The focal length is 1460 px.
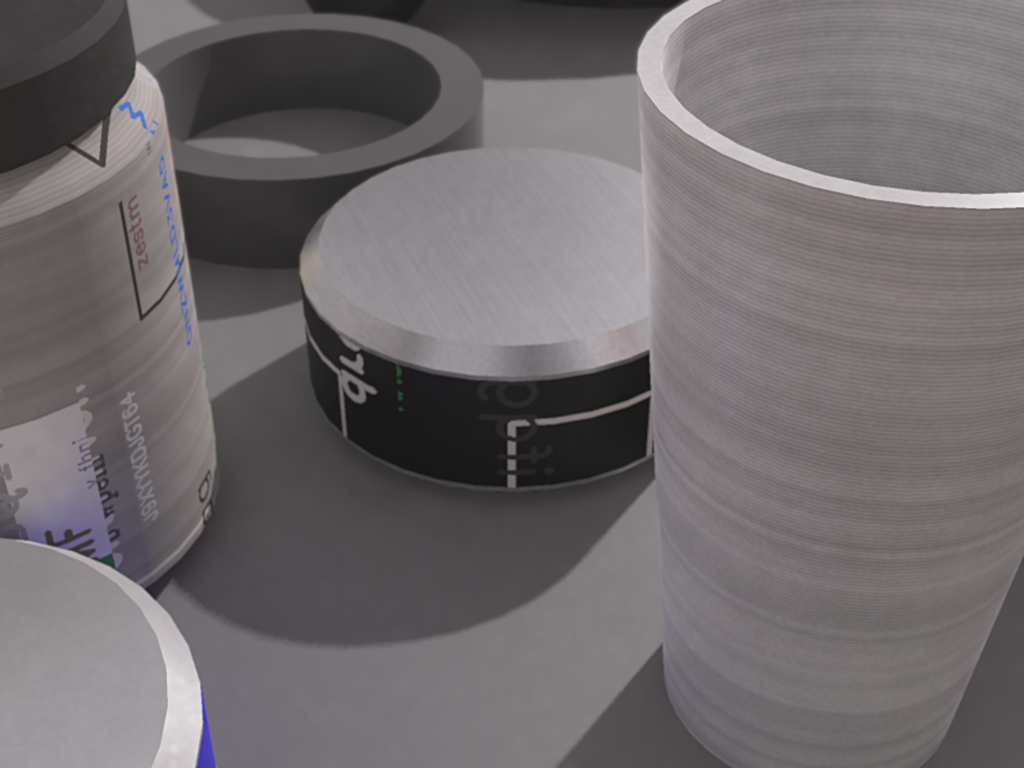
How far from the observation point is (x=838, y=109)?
0.21 metres

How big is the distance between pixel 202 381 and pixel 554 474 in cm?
6.7

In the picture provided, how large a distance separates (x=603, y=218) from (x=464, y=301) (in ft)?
0.14

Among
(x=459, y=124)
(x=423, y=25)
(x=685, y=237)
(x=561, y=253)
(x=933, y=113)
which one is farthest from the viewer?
(x=423, y=25)

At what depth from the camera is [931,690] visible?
21.3cm

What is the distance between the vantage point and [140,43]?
455mm

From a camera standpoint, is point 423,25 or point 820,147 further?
point 423,25

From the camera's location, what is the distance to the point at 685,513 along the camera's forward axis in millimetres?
206

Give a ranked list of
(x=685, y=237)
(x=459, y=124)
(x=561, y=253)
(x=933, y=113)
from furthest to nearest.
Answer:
(x=459, y=124)
(x=561, y=253)
(x=933, y=113)
(x=685, y=237)

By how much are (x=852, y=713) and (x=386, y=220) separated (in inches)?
5.52

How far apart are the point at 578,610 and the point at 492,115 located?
7.74 inches

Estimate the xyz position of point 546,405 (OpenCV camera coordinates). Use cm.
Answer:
(0.6, 0.4, 26.6)

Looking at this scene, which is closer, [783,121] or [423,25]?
[783,121]

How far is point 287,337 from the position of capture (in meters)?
0.33

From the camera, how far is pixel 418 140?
35.0cm

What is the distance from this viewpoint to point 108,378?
0.747ft

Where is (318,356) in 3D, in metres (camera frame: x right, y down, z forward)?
(-0.038, -0.005, 0.287)

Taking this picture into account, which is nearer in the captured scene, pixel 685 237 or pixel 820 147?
pixel 685 237

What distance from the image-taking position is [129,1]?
1.584ft

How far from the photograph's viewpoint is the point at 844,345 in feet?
0.55

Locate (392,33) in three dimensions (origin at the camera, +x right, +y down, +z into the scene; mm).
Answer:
(-33, -97, 402)

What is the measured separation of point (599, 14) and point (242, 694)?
0.30 metres

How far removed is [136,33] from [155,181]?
10.05 inches
